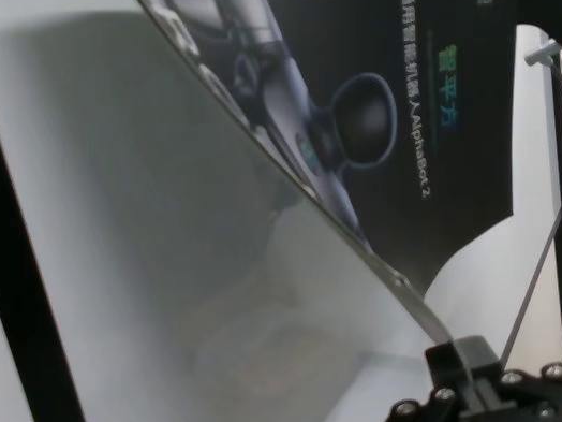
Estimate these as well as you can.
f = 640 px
1. Report the depth value at the spot at pixel column 479, row 261. Answer in inches. Round it. Write numbers in words.
twenty-nine inches
2. In the actual world, the spot at pixel column 555, row 336 is how far from the spot at pixel column 368, row 287 in inches? Round it. Write numbers in words.
forty-five inches
3. Measure the straight-line distance from the spot at pixel column 479, row 261 to the spot at pixel column 73, row 174. Answer in inches. Round it. Write numbers in words.
twenty-four inches
4. Has the spot at pixel column 233, row 315 got more than 23 inches of space between it and the camera? (Y/N)
N
5. camera to the spot at pixel column 349, row 374 distance pls
Answer in inches. Round it. Write numbers in words.
fourteen inches
